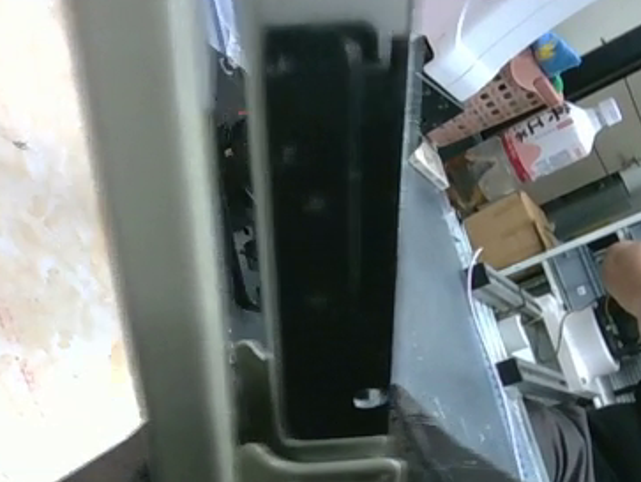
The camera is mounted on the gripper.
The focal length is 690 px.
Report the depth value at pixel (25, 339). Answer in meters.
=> 0.261 meters.
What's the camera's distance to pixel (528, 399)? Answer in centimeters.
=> 93.9 centimeters.
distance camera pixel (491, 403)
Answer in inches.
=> 28.8 inches.
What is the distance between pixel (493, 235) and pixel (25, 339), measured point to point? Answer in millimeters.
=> 3807 millimeters.
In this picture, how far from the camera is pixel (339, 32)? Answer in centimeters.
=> 6.7 centimeters.
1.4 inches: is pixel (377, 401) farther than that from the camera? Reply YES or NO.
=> YES.
